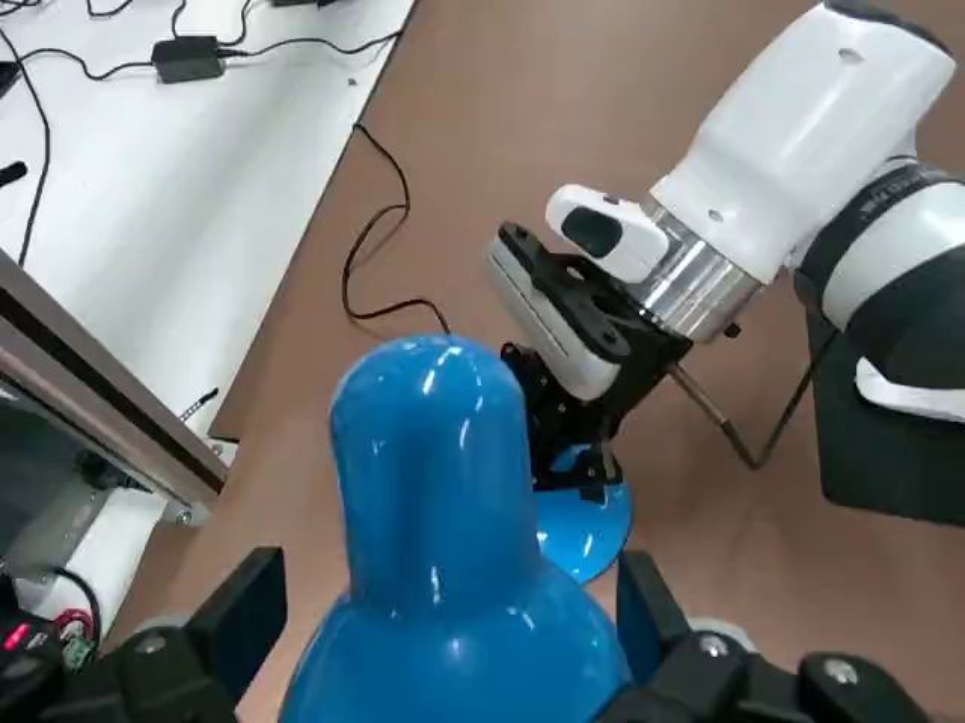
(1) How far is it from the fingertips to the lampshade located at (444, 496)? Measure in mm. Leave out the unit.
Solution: 31
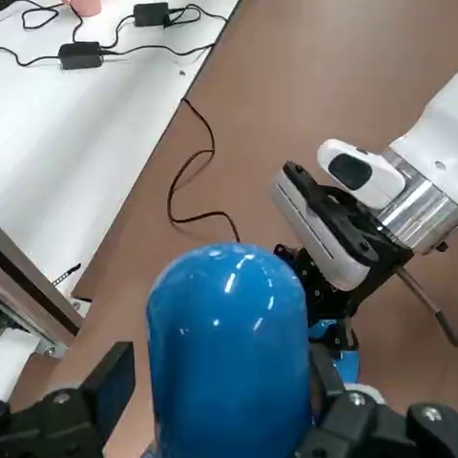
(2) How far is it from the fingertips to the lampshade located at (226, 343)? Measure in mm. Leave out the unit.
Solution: 47
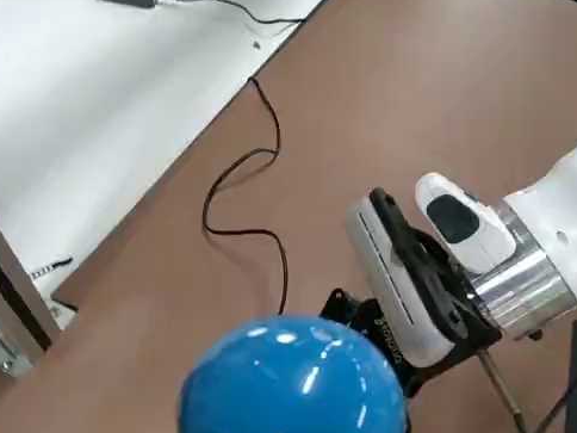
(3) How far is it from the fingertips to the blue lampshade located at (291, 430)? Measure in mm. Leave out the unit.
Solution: 61
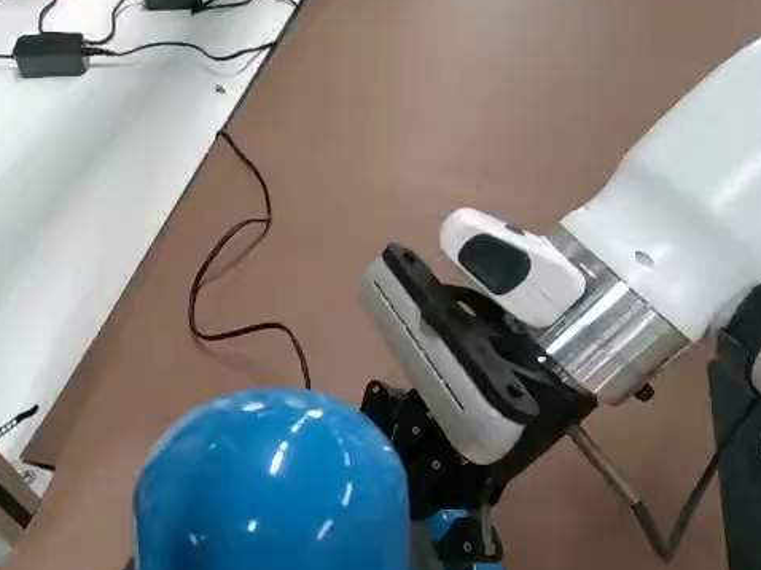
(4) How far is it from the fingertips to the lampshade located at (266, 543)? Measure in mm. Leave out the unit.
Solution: 60
